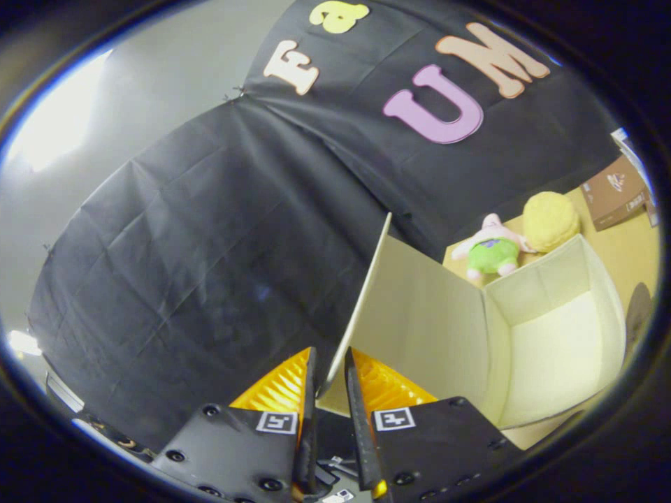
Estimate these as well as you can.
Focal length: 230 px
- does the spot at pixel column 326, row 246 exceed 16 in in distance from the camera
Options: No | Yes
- Yes
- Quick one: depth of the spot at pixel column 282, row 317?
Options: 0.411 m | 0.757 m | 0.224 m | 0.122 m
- 0.757 m
